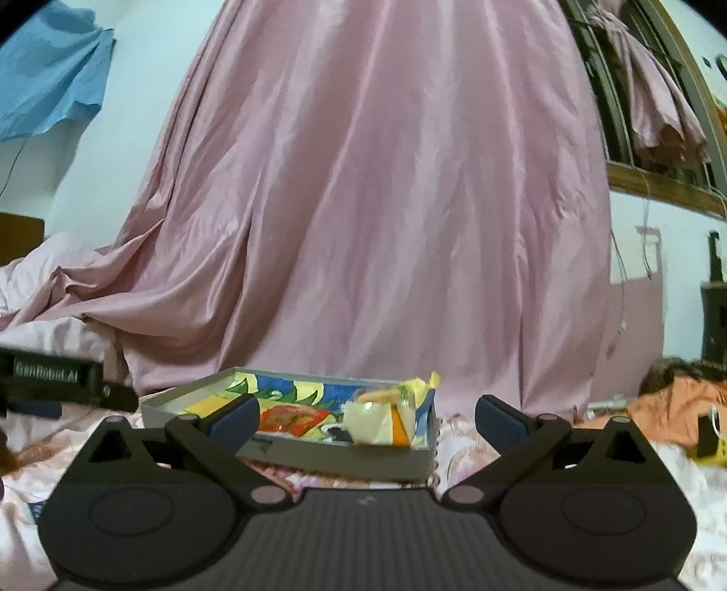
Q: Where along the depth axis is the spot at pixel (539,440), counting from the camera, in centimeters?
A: 7.3 centimeters.
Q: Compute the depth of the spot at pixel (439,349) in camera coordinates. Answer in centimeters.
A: 64.3 centimeters.
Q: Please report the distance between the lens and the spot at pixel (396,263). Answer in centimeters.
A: 61.0 centimeters.
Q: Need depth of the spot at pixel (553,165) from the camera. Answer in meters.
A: 0.572 meters.
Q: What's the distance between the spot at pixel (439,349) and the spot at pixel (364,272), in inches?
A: 8.2 inches.
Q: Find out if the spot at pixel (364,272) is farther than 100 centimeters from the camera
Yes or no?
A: No.
